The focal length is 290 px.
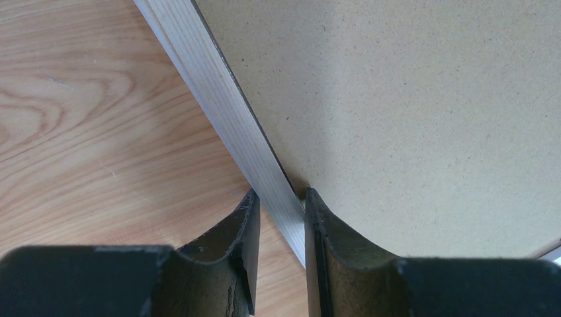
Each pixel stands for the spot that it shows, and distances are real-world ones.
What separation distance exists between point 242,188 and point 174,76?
6.4cm

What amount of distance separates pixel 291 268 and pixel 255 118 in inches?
4.37

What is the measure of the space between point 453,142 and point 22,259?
185 mm

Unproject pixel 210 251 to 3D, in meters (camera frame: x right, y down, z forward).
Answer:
(-0.019, 0.023, 0.071)

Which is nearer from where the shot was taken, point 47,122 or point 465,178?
point 47,122

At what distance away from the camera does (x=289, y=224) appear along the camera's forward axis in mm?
161

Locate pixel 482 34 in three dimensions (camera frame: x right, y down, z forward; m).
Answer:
(0.095, -0.062, 0.136)

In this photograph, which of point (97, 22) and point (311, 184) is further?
point (311, 184)

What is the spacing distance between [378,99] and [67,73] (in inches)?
5.15

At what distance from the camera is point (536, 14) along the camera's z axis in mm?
139

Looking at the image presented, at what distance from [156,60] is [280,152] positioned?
0.067 m

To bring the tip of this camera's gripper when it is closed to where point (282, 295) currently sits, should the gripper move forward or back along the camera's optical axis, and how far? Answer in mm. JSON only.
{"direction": "forward", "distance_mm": 52}

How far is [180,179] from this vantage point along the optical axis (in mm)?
137

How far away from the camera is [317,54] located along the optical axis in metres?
0.121

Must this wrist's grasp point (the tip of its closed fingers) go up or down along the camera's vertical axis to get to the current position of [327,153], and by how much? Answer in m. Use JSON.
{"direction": "up", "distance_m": 0.021}

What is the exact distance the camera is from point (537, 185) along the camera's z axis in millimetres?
207

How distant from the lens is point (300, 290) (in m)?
0.204

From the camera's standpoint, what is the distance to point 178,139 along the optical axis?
0.420 feet

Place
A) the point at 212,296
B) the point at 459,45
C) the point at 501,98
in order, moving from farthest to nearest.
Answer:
1. the point at 501,98
2. the point at 459,45
3. the point at 212,296

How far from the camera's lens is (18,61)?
0.323ft

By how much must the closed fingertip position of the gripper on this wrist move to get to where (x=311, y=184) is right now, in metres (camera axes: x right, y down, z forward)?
(0.015, -0.005, 0.006)

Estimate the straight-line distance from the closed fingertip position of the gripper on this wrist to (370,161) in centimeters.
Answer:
5.2

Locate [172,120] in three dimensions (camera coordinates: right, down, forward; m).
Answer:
(-0.049, -0.018, 0.123)

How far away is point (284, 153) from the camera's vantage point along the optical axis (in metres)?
0.142

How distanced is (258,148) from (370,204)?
0.082m

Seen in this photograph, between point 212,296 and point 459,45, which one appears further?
point 459,45

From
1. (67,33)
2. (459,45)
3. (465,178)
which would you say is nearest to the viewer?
(67,33)
